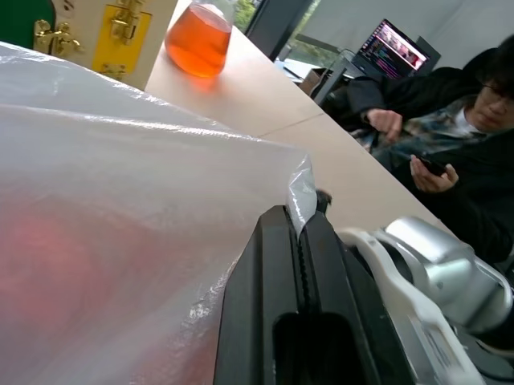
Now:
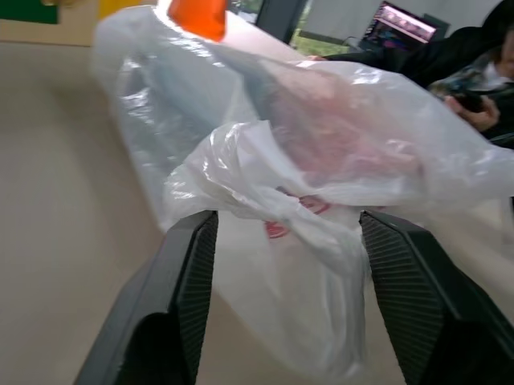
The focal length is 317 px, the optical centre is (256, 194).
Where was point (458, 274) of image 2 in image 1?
on the gripper
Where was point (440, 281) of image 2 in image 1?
on the gripper
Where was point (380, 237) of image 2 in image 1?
on the gripper
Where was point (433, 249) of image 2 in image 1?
on the gripper
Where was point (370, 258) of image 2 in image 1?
on the gripper
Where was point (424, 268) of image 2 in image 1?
on the gripper
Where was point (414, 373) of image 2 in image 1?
on the gripper
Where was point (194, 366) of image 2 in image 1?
on the gripper
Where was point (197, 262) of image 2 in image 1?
on the gripper
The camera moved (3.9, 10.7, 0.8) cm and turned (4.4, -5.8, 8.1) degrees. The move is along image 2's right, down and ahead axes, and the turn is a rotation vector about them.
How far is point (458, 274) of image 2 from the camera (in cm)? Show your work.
Match in image 1: it moves with the camera, so can't triangulate
Estimated depth ≈ 6.5 cm
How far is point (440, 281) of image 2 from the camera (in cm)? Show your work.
Match in image 1: it moves with the camera, so can't triangulate
Estimated depth ≈ 6.2 cm
